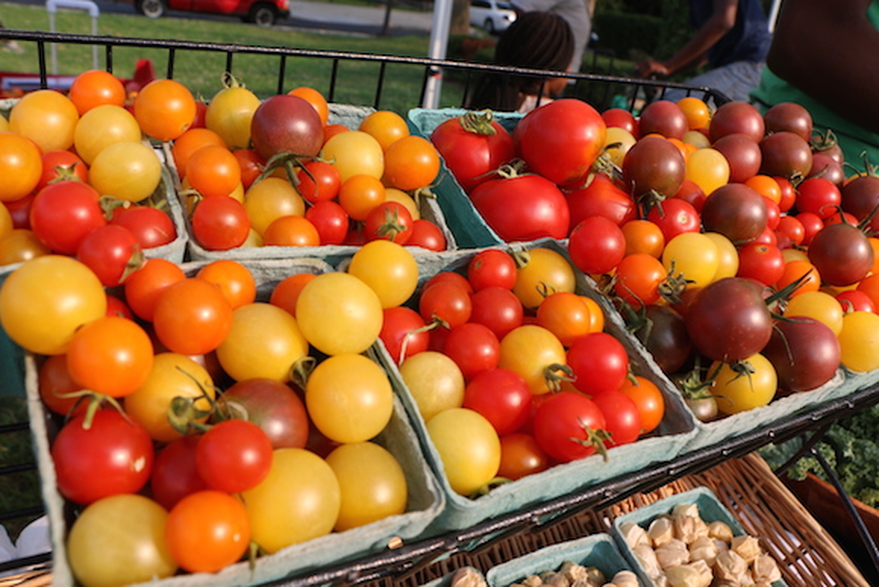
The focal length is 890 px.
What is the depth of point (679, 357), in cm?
37.3
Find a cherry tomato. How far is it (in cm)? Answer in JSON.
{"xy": [102, 457], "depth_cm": 26.4}
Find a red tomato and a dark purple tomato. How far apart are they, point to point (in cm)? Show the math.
Red tomato: pixel (523, 207), depth ~ 41.4 cm
Dark purple tomato: pixel (729, 320), depth ~ 35.1 cm
Difference across the image ~ 9.1 cm
Depth difference = 41.4 - 35.1 = 6.3 cm
Total distance = sqrt(difference across the image**2 + depth difference**2) = sqrt(9.1**2 + 6.3**2) = 11.1 cm
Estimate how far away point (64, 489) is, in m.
0.265
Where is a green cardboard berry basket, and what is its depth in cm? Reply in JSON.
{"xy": [558, 473], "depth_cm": 30.7}
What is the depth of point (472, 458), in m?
0.305
